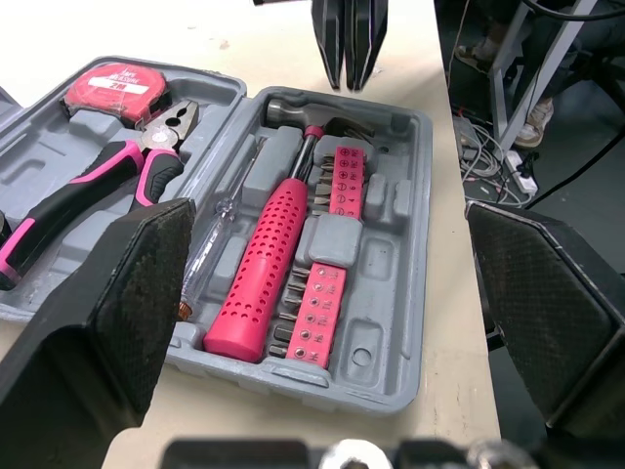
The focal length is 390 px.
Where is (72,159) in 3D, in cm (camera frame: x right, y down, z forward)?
(-14.8, -4.5, 23.2)

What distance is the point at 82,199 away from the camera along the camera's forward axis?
7.69 inches

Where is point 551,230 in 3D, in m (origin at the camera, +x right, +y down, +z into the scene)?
(0.043, -0.001, 0.069)

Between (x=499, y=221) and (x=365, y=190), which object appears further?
(x=365, y=190)

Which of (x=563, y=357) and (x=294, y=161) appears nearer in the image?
(x=563, y=357)

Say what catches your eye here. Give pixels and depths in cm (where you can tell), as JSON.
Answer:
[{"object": "clear-handled tester screwdriver", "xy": [221, 229]}, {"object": "pink-handled hammer", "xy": [265, 264], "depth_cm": 17.3}]

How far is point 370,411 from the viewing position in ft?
0.425

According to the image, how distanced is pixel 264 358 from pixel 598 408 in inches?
4.50

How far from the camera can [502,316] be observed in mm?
81

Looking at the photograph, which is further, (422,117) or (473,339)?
(422,117)

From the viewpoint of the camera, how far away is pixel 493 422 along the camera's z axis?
14.3cm

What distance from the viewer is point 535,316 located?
7.0 centimetres

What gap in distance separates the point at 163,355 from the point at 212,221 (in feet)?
0.402

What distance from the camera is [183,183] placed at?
20.4cm

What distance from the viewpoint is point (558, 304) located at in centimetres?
6.4

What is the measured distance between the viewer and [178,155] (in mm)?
230

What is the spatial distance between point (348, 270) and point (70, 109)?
0.687 ft
